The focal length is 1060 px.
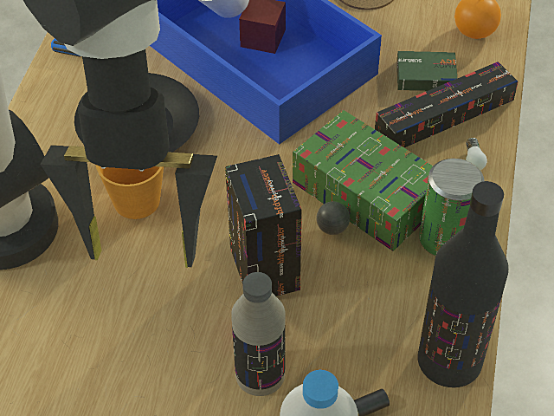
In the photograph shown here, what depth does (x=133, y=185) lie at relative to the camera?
1312 mm

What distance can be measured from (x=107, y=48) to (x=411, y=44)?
0.845 meters

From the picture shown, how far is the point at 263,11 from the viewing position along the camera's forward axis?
155.4 centimetres

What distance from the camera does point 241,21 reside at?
154.6 centimetres

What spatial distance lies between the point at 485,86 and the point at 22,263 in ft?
2.197

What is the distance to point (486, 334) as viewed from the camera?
45.33 inches

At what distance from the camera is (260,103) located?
4.727ft

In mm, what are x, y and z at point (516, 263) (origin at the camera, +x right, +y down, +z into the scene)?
(548, 128, 2435)

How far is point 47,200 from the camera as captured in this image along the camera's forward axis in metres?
1.357

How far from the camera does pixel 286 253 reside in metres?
1.241

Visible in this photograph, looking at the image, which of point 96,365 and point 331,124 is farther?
point 331,124

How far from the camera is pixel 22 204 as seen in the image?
1.307 m

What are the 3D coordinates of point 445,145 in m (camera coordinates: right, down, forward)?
(0.231, -0.086, 1.462)

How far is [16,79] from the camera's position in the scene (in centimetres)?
282.9

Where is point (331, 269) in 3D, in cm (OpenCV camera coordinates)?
(6.9, 7.7, 132.9)

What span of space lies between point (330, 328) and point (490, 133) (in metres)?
0.395

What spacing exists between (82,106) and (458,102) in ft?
2.313

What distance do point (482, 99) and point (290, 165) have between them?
0.933 feet

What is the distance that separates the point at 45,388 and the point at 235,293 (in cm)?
25.3
